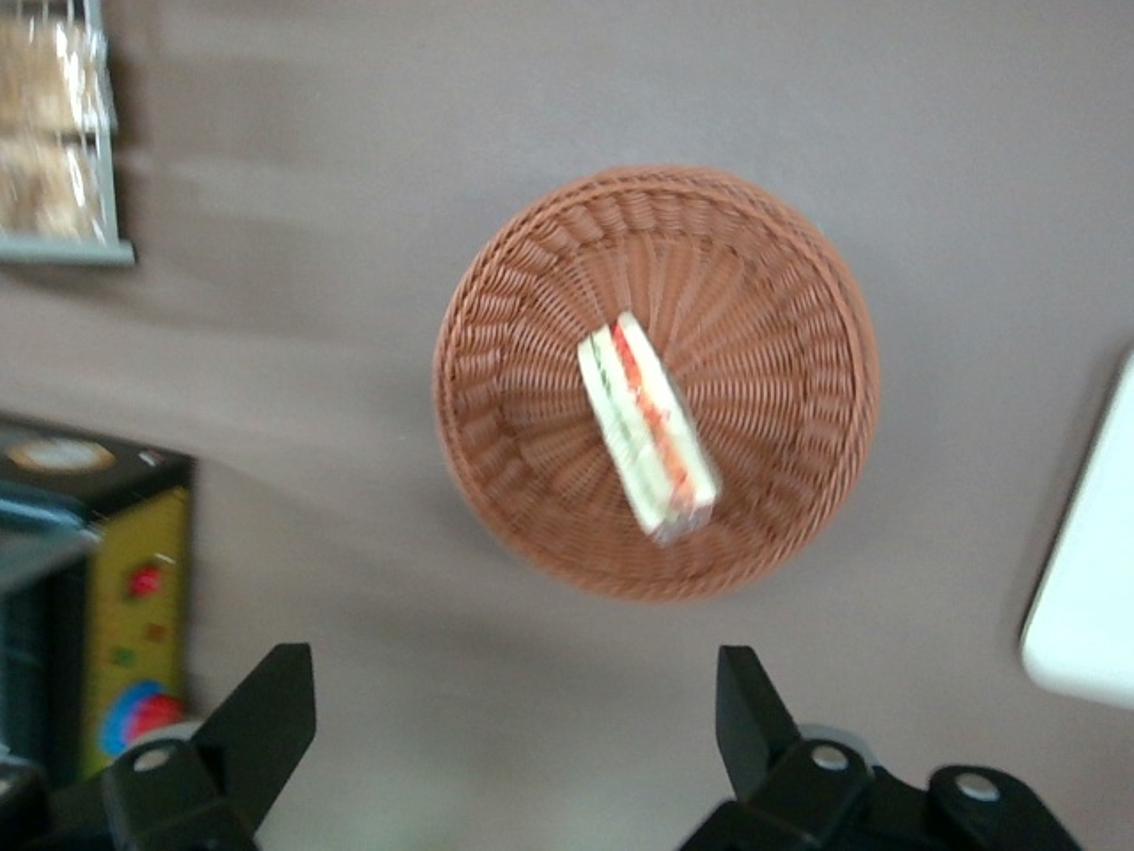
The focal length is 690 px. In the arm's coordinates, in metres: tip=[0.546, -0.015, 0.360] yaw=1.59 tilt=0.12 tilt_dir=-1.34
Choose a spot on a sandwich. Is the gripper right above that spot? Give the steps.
Sandwich: at (647, 428)
Spot straight below the gripper: (600, 434)
Error right in the image: about 0.030 m
Error up in the image: about 0.006 m
Image right, in the arm's axes = (cos(yaw), sin(yaw)) = (cos(1.59), sin(1.59)) = (-0.019, 1.000)
Image up, in the arm's axes = (-sin(yaw), cos(yaw)) = (-1.000, -0.019)
Move = error right * image right + error up * image up = 0.030 * (-0.019, 1.000) + 0.006 * (-1.000, -0.019) = (-0.007, 0.030) m
Target = tip + move = (0.546, -0.015) + (-0.007, 0.030) = (0.539, 0.015) m
Distance to move = sqrt((-0.007)^2 + 0.030^2) = 0.031 m
Lined up (within 0.02 m)? 0.031 >= 0.02, so no
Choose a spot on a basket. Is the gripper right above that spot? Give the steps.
Basket: at (534, 355)
Spot straight below the gripper: (600, 434)
Error right in the image: about -0.052 m
Error up in the image: about 0.044 m
Image right, in the arm's axes = (cos(yaw), sin(yaw)) = (cos(1.59), sin(1.59)) = (-0.019, 1.000)
Image up, in the arm's axes = (-sin(yaw), cos(yaw)) = (-1.000, -0.019)
Move = error right * image right + error up * image up = -0.052 * (-0.019, 1.000) + 0.044 * (-1.000, -0.019) = (-0.043, -0.053) m
Target = tip + move = (0.546, -0.015) + (-0.043, -0.053) = (0.503, -0.068) m
Distance to move = sqrt((-0.043)^2 + (-0.053)^2) = 0.068 m
Lined up (within 0.02 m)? 0.068 >= 0.02, so no
